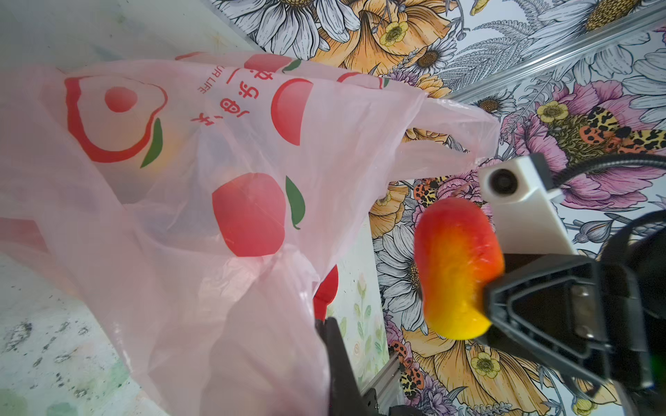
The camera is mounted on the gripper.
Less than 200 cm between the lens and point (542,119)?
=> yes
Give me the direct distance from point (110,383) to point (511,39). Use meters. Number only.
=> 0.955
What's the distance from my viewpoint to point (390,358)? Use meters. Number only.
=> 0.731
